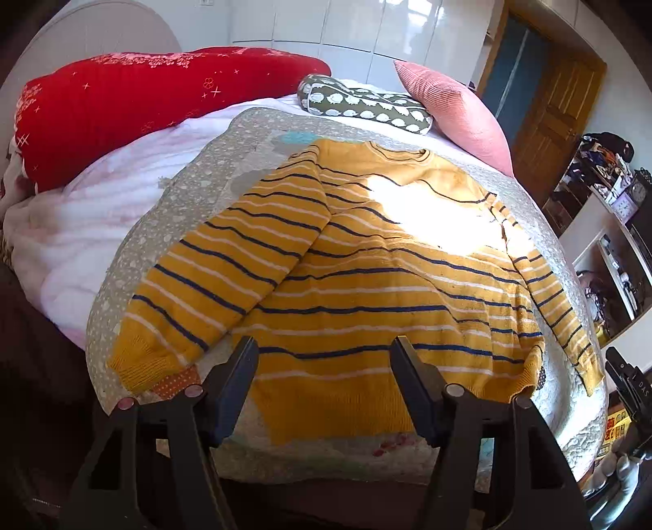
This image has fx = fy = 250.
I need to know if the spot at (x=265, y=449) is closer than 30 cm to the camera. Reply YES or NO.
YES
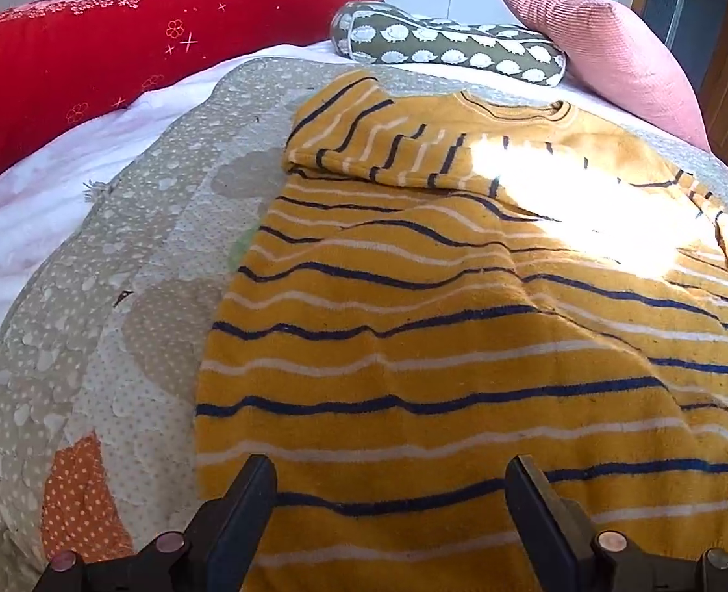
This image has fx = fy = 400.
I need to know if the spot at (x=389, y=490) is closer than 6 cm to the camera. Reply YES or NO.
NO
